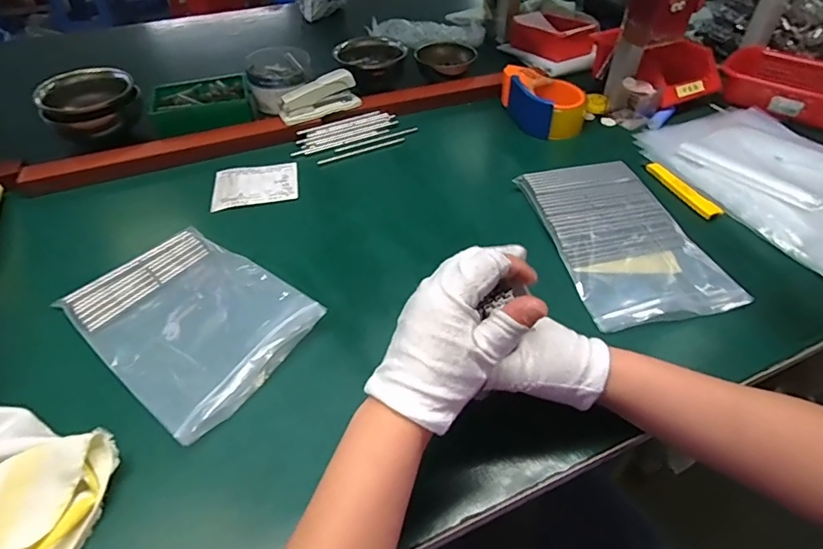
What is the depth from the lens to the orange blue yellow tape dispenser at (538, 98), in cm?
75.4
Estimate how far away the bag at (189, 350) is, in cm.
46.3
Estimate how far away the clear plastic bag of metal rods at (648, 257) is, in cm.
53.8
